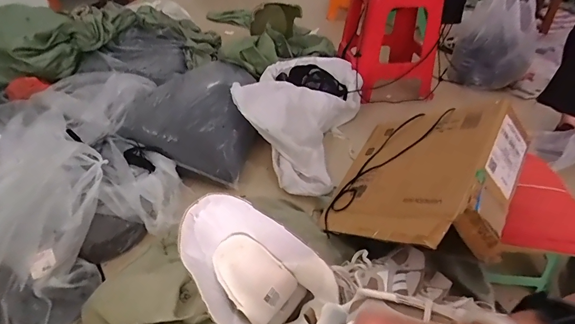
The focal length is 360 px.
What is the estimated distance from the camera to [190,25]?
200.9 cm

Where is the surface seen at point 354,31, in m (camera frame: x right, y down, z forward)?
(0.328, -0.641, 1.740)

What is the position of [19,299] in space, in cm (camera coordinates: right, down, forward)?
(-57.7, 29.7, 76.6)

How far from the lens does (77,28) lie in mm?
1574

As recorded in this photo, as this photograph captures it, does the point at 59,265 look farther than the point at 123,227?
No

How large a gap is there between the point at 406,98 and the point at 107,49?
139.3 cm

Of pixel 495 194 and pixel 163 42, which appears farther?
pixel 163 42

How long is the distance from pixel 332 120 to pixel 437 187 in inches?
25.68

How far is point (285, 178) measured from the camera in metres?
1.183

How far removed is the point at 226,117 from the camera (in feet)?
4.181

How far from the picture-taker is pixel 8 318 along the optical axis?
0.727 m

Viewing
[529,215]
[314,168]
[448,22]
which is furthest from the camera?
[448,22]

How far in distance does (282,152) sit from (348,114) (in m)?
0.409

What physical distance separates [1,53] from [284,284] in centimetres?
159.6

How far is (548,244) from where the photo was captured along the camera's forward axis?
737 mm

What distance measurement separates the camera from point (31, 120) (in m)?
1.087

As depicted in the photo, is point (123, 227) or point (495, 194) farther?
point (123, 227)

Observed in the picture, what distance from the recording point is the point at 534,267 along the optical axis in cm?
87.3

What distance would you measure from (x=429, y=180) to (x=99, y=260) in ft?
2.918

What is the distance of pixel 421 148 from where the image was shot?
2.877ft

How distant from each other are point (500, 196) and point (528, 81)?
127.9cm

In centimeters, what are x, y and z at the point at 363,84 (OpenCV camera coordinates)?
(33.4, -34.1, 155.6)

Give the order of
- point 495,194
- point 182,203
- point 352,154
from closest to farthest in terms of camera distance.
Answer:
point 495,194
point 182,203
point 352,154
